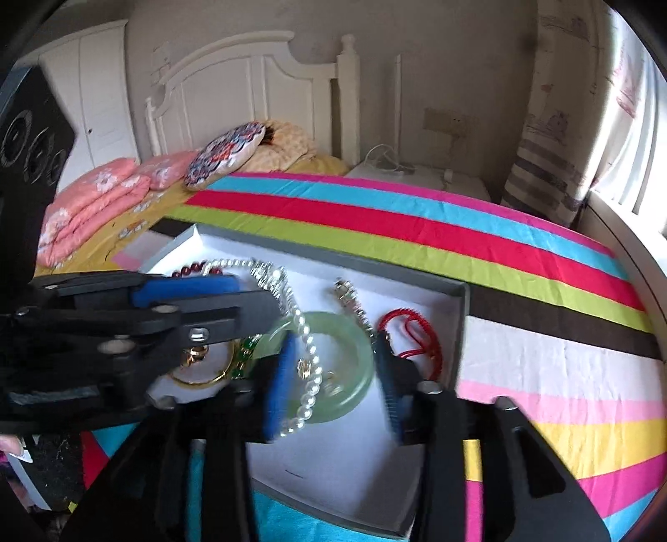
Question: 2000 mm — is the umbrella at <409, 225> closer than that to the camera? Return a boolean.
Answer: I can't see the umbrella here.

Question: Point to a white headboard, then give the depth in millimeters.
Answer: <250, 84>, 921 mm

